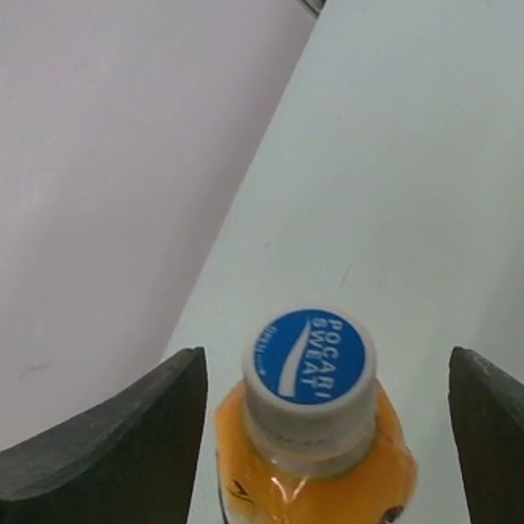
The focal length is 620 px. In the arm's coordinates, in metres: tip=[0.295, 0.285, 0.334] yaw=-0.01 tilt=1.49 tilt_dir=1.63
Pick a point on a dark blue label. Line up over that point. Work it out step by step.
Dark blue label: at (312, 353)
Going straight down, the gripper lands at: (325, 364)
Offset right in the picture ≈ 0.003 m
Offset up in the picture ≈ -0.001 m
Picture right, in the arm's axes = (cos(yaw), sin(yaw)) = (cos(-0.01), sin(-0.01)) = (1.000, -0.010)
Picture up, in the arm's axes = (-sin(yaw), cos(yaw)) = (0.010, 1.000)
Move = offset right × picture right + offset up × picture up = 0.003 × (1.000, -0.010) + (-0.001) × (0.010, 1.000) = (0.003, -0.001) m
New position = tip + move = (0.295, 0.285) + (0.003, -0.001) = (0.298, 0.284) m
Length of the move = √(0.003² + (-0.001)²) = 0.003 m
Lined up to begin with (within 0.02 m)? 0.003 < 0.02, so yes
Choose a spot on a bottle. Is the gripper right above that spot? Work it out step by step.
Bottle: at (315, 458)
Going straight down, the gripper lands at: (325, 364)
Offset right in the picture ≈ -0.009 m
Offset up in the picture ≈ -0.019 m
Picture right, in the arm's axes = (cos(yaw), sin(yaw)) = (cos(-0.01), sin(-0.01)) = (1.000, -0.010)
Picture up, in the arm's axes = (-sin(yaw), cos(yaw)) = (0.010, 1.000)
Move = offset right × picture right + offset up × picture up = -0.009 × (1.000, -0.010) + (-0.019) × (0.010, 1.000) = (-0.009, -0.019) m
New position = tip + move = (0.295, 0.285) + (-0.009, -0.019) = (0.286, 0.266) m
Length of the move = √((-0.009)² + (-0.019)²) = 0.021 m
Lined up (within 0.02 m)? 0.021 ≥ 0.02, so no
